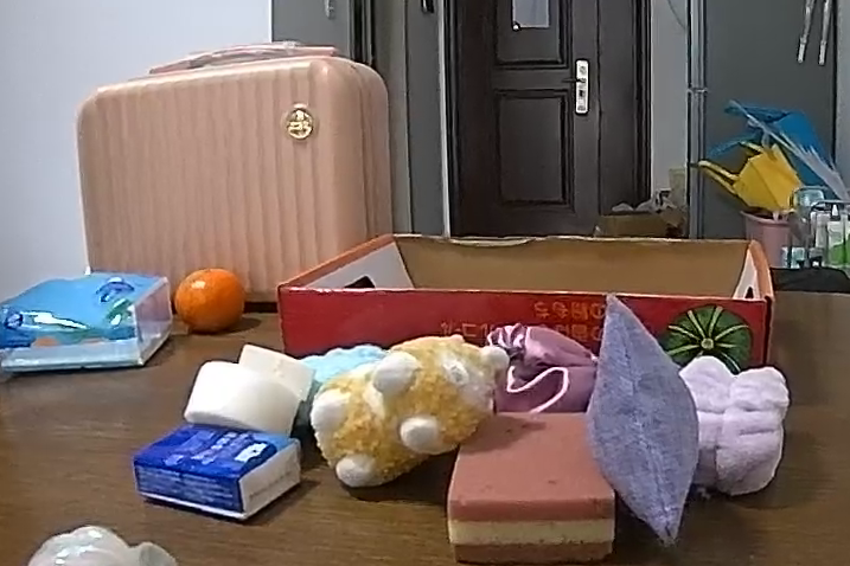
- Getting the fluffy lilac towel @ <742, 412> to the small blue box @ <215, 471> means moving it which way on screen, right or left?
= left
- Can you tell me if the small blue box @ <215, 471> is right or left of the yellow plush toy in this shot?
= left
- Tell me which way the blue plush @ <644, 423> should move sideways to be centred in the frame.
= left
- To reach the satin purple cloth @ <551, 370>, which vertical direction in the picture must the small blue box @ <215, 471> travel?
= up
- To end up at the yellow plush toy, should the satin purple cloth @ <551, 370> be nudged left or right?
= left
